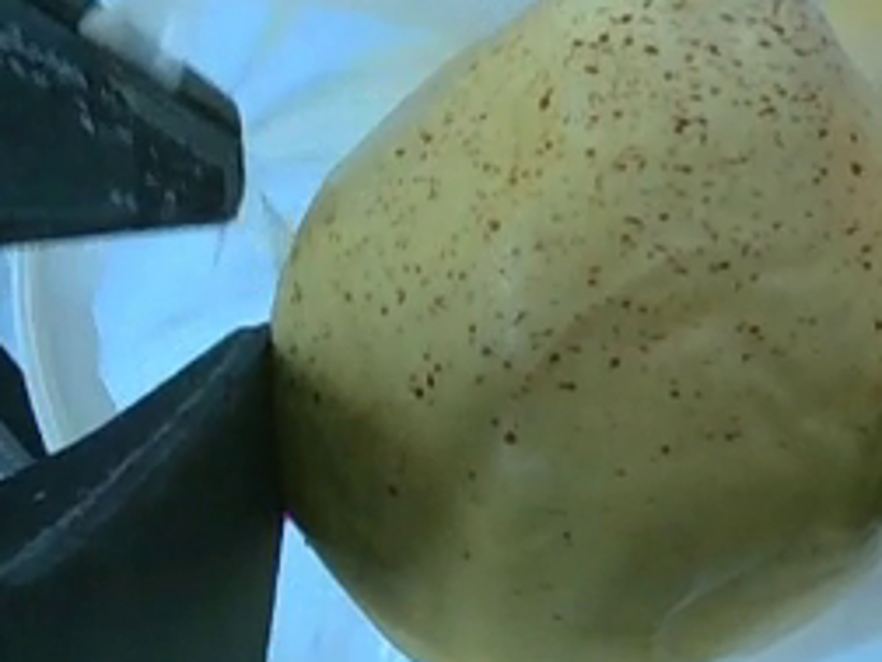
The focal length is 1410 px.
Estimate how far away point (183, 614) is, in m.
0.116
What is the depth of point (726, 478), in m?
0.137
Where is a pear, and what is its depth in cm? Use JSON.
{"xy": [614, 306], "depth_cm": 13.2}
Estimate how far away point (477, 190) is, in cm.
13.8
